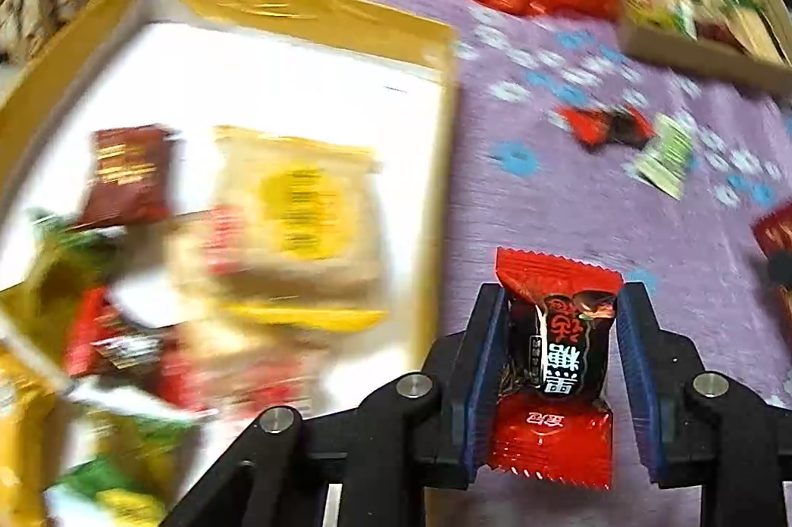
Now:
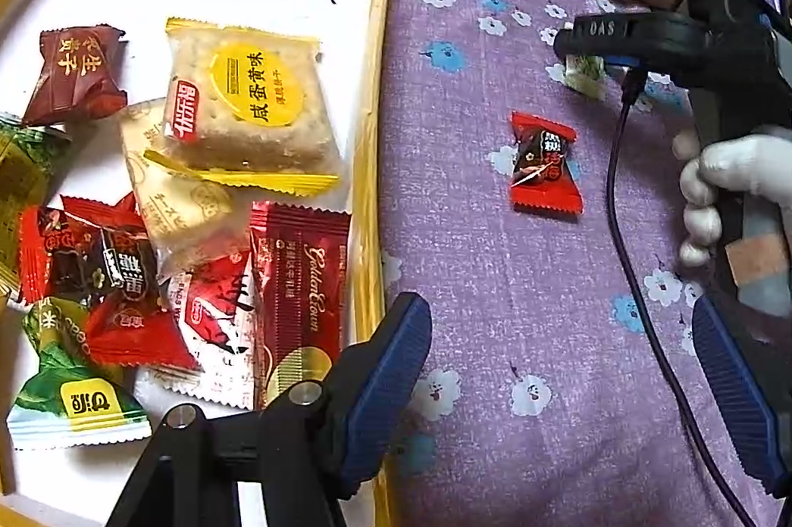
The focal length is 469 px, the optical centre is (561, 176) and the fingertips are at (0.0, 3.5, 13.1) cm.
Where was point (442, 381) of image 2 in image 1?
[495, 513]
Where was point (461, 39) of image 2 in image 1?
[532, 138]
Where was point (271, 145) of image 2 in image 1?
[312, 278]
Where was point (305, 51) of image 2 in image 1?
[357, 166]
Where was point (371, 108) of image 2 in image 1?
[430, 232]
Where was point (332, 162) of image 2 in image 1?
[378, 295]
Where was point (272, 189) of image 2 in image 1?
[311, 327]
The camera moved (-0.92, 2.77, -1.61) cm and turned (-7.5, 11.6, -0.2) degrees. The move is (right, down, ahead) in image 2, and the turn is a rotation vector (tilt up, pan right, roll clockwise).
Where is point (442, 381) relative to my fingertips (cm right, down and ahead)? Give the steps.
In image 1: (495, 513)
Lens distortion: too large to triangulate
Depth ≈ 15.7 cm
Right of the camera ≈ -4.4 cm
Down from the camera ≈ 7.6 cm
From the fingertips = (right, down, depth) - fingertips = (-4.4, 7.6, 15.7) - (0.0, 3.5, 13.1) = (-4.4, 4.1, 2.6) cm
Between the fingers? no
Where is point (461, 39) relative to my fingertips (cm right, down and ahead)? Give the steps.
In image 1: (532, 138)
Lens distortion: too large to triangulate
Depth ≈ 28.4 cm
Right of the camera ≈ -6.4 cm
Down from the camera ≈ -8.7 cm
From the fingertips = (right, down, depth) - fingertips = (-6.4, -8.7, 28.4) - (0.0, 3.5, 13.1) = (-6.4, -12.2, 15.3) cm
Between the fingers? no
